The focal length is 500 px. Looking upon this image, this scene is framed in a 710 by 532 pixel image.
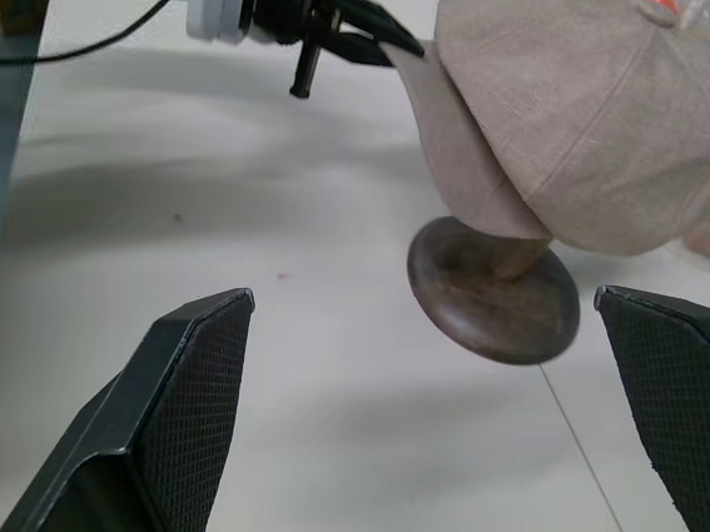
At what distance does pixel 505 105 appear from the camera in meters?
0.243

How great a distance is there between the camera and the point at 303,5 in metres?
0.293

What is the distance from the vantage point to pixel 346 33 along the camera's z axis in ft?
1.024

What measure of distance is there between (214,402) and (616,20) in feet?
0.834

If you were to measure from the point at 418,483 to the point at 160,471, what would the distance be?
0.801ft

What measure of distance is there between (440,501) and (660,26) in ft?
0.885

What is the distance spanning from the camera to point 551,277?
1.348 feet

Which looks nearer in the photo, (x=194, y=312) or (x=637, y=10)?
(x=194, y=312)

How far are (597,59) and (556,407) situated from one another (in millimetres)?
219

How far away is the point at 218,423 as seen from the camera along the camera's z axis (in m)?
0.081

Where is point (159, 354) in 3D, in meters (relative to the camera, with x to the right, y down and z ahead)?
(-0.027, 0.013, 0.069)

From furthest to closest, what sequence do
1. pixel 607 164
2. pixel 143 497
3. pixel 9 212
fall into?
1. pixel 9 212
2. pixel 607 164
3. pixel 143 497

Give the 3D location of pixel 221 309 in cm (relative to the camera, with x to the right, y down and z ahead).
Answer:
(-2.3, 0.8, 8.5)

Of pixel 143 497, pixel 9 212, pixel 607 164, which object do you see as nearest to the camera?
pixel 143 497

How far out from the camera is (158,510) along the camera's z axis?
6.2 cm

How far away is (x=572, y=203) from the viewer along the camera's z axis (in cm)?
23.7

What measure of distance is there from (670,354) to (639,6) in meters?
0.230

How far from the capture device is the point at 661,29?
24.0cm

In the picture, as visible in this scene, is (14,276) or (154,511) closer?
(154,511)

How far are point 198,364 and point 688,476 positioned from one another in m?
0.077

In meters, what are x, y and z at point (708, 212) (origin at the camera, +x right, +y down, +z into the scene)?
(0.183, -0.028, 0.254)

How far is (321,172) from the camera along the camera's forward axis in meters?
0.429

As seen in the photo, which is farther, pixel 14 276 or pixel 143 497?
pixel 14 276
